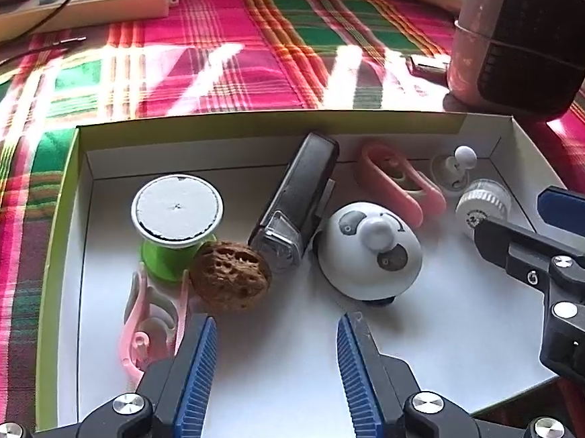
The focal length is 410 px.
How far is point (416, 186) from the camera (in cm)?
19.4
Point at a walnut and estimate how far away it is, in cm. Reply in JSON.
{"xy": [229, 273], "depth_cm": 14.2}
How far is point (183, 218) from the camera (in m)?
0.145
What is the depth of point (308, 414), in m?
0.135
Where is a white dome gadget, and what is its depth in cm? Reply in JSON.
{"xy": [367, 249], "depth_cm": 16.1}
